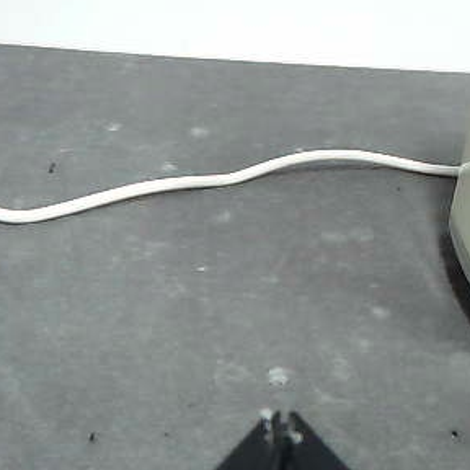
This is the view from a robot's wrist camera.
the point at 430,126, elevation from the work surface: 0.0 inches
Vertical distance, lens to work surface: 8.5 inches
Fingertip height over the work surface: 4.8 inches
